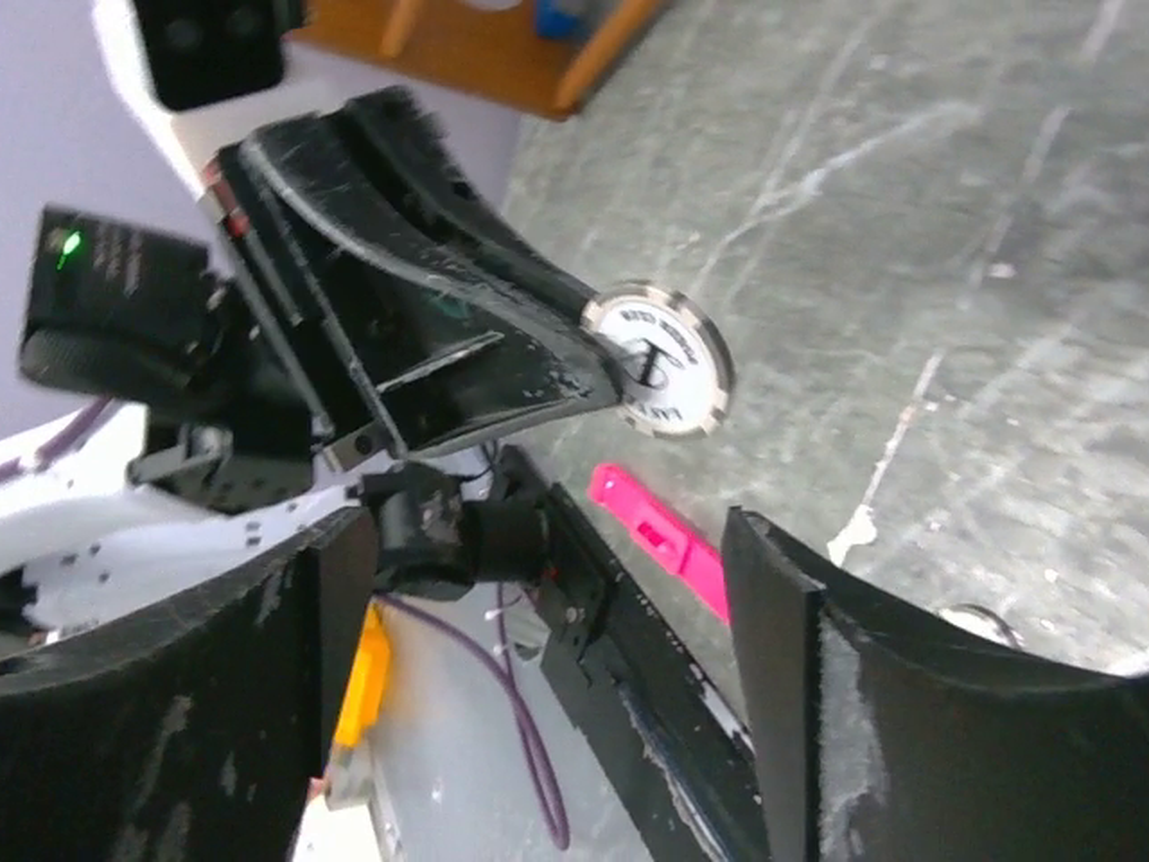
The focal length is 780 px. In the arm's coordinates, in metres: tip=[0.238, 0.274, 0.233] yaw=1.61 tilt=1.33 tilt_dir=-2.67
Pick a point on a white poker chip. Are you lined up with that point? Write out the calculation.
White poker chip: at (641, 318)
Spot straight below the gripper: (1144, 551)
Gap right in the picture ≈ 0.000 m
Gap up in the picture ≈ 0.045 m
Picture right, in the arm's axes = (cos(yaw), sin(yaw)) = (cos(1.61), sin(1.61)) = (-0.039, 0.999)
Picture up, in the arm's axes = (-sin(yaw), cos(yaw)) = (-0.999, -0.039)
Move = gap right * picture right + gap up * picture up = 0.000 * (-0.039, 0.999) + 0.045 * (-0.999, -0.039) = (-0.045, -0.002) m
New position = tip + move = (0.238, 0.274) + (-0.045, -0.002) = (0.193, 0.272) m
Length of the move = sqrt((-0.045)^2 + (-0.002)^2) = 0.045 m
Lined up (within 0.02 m)? 0.045 >= 0.02, so no
